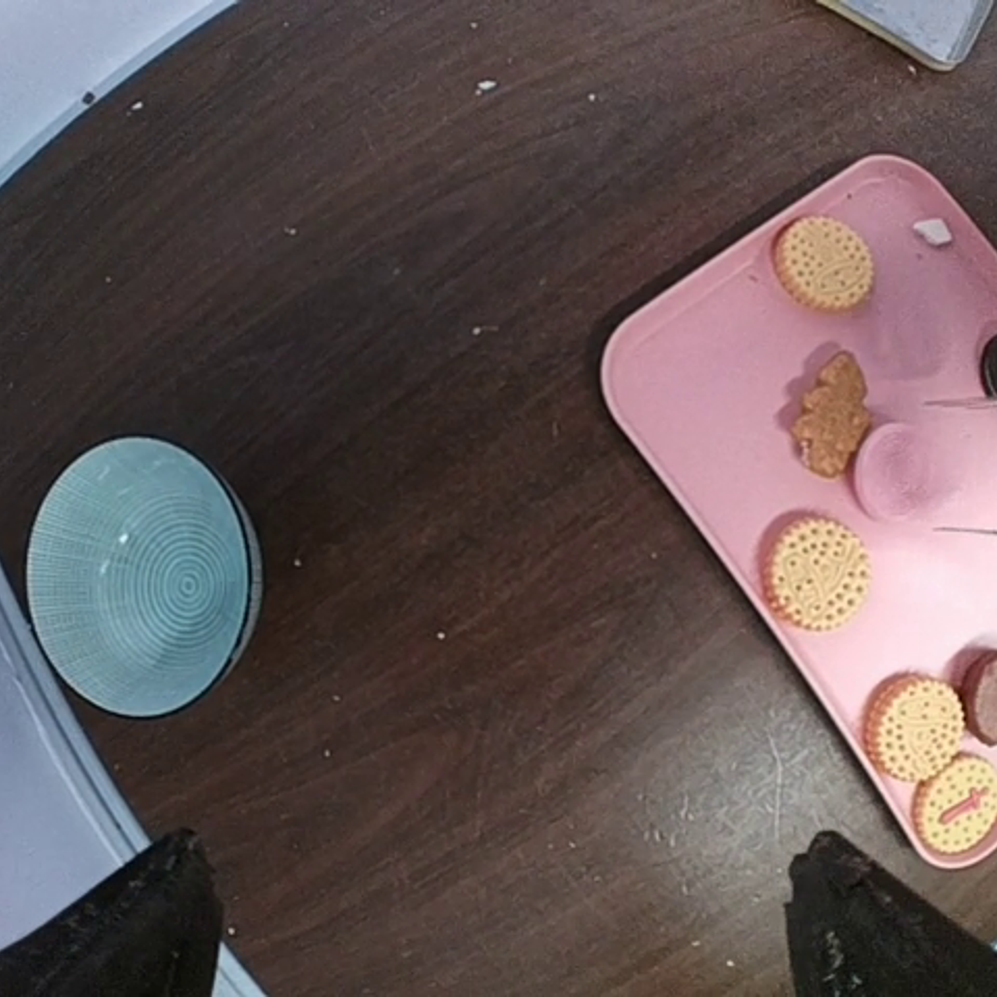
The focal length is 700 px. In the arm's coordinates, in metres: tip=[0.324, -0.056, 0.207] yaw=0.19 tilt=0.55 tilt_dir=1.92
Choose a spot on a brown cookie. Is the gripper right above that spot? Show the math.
Brown cookie: at (831, 426)
Where the gripper would land: (548, 700)
Gap right in the picture: about 0.123 m
Gap up in the picture: about 0.115 m
Picture right, in the arm's axes = (cos(yaw), sin(yaw)) = (cos(0.19), sin(0.19)) = (0.982, 0.189)
Picture up, in the arm's axes = (-sin(yaw), cos(yaw)) = (-0.189, 0.982)
Move = gap right * picture right + gap up * picture up = 0.123 * (0.982, 0.189) + 0.115 * (-0.189, 0.982) = (0.099, 0.136) m
New position = tip + move = (0.324, -0.056) + (0.099, 0.136) = (0.423, 0.080) m
Length of the move = sqrt(0.099^2 + 0.136^2) = 0.168 m
Lined up (within 0.02 m)? 0.168 >= 0.02, so no
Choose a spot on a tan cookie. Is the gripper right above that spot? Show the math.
Tan cookie: at (817, 572)
Where the gripper would land: (548, 700)
Gap right in the picture: about 0.113 m
Gap up in the picture: about 0.053 m
Picture right, in the arm's axes = (cos(yaw), sin(yaw)) = (cos(0.19), sin(0.19)) = (0.982, 0.189)
Picture up, in the arm's axes = (-sin(yaw), cos(yaw)) = (-0.189, 0.982)
Move = gap right * picture right + gap up * picture up = 0.113 * (0.982, 0.189) + 0.053 * (-0.189, 0.982) = (0.101, 0.073) m
New position = tip + move = (0.324, -0.056) + (0.101, 0.073) = (0.425, 0.017) m
Length of the move = sqrt(0.101^2 + 0.073^2) = 0.125 m
Lined up (within 0.02 m)? 0.125 >= 0.02, so no
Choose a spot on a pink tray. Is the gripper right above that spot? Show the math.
Pink tray: at (711, 368)
Where the gripper would land: (548, 700)
Gap right in the picture: about 0.072 m
Gap up in the picture: about 0.142 m
Picture right, in the arm's axes = (cos(yaw), sin(yaw)) = (cos(0.19), sin(0.19)) = (0.982, 0.189)
Picture up, in the arm's axes = (-sin(yaw), cos(yaw)) = (-0.189, 0.982)
Move = gap right * picture right + gap up * picture up = 0.072 * (0.982, 0.189) + 0.142 * (-0.189, 0.982) = (0.044, 0.153) m
New position = tip + move = (0.324, -0.056) + (0.044, 0.153) = (0.368, 0.097) m
Length of the move = sqrt(0.044^2 + 0.153^2) = 0.159 m
Lined up (within 0.02 m)? 0.159 >= 0.02, so no
